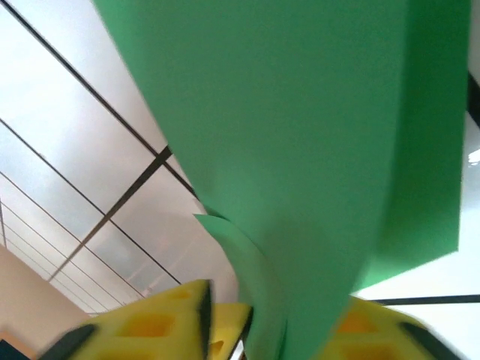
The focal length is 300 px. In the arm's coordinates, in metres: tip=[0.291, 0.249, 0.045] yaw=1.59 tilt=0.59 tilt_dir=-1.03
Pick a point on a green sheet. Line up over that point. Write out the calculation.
Green sheet: pixel (289, 105)
Where the gripper would land: (287, 223)
Offset right in the picture ≈ -0.004 m
Offset up in the picture ≈ 0.049 m
Picture right, in the arm's axes = (cos(yaw), sin(yaw)) = (cos(1.59), sin(1.59)) = (-0.019, 1.000)
Picture up, in the arm's axes = (-sin(yaw), cos(yaw)) = (-1.000, -0.019)
Move = offset right × picture right + offset up × picture up = -0.004 × (-0.019, 1.000) + 0.049 × (-1.000, -0.019) = (-0.049, -0.005) m
Target = tip + move = (0.291, 0.249) + (-0.049, -0.005) = (0.242, 0.244) m
Distance to move = √((-0.049)² + (-0.005)²) = 0.049 m
Already lined up (within 0.02 m)? 0.049 ≥ 0.02, so no
